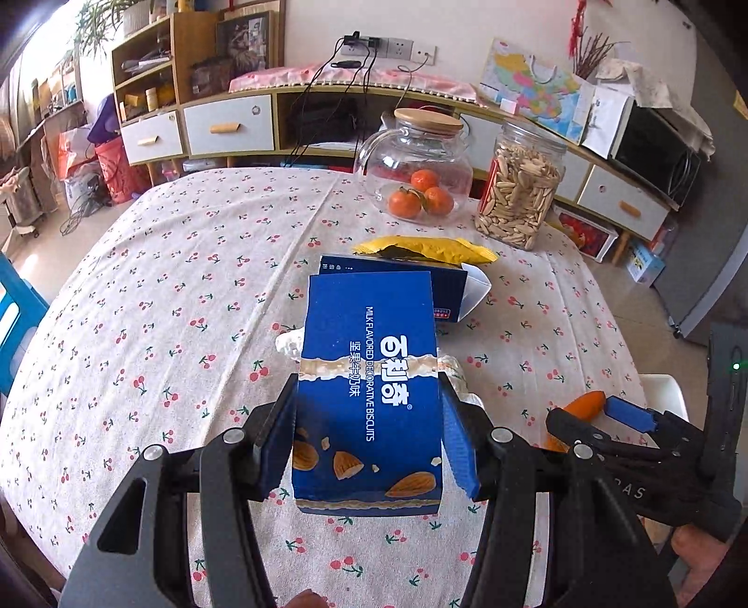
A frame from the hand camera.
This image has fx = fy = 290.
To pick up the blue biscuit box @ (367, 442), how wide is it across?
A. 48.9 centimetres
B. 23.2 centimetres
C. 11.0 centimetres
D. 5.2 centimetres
D
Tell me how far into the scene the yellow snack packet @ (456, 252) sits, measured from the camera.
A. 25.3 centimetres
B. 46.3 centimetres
A
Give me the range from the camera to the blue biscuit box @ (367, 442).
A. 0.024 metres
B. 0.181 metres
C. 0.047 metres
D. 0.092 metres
D
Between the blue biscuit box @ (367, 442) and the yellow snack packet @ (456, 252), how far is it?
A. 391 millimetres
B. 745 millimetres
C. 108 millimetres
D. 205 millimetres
D
